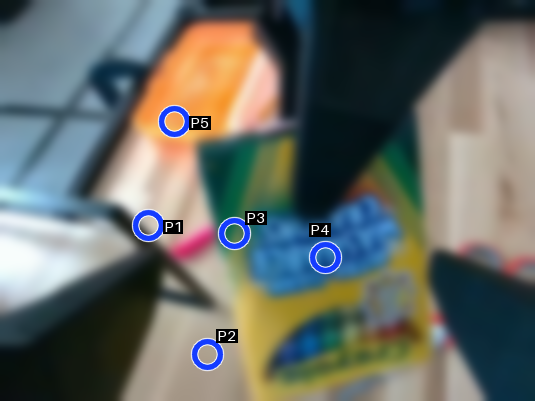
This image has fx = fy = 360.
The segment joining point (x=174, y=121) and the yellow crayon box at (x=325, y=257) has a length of 16 inches.
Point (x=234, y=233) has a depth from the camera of 5 inches.
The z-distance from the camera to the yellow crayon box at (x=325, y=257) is 5 inches.
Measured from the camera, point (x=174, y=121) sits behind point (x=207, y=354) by 6 inches.
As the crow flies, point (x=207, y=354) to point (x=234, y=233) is 10 inches.
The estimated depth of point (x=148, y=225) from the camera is 16 inches.
